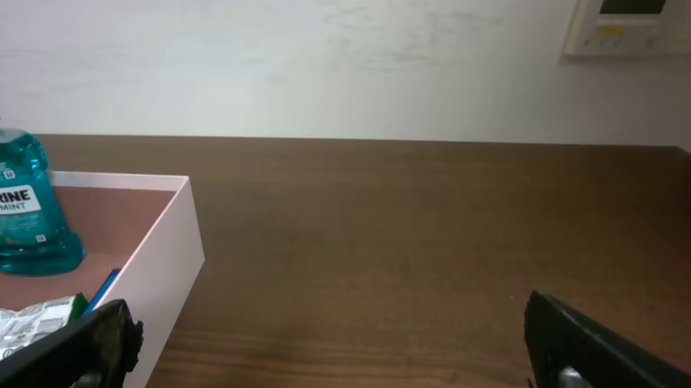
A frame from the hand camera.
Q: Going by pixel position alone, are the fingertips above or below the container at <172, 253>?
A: Below.
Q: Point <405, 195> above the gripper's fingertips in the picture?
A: Yes.
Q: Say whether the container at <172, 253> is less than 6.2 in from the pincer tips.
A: No.
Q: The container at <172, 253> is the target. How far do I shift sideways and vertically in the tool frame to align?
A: 4.3 in left, then 3.8 in down.
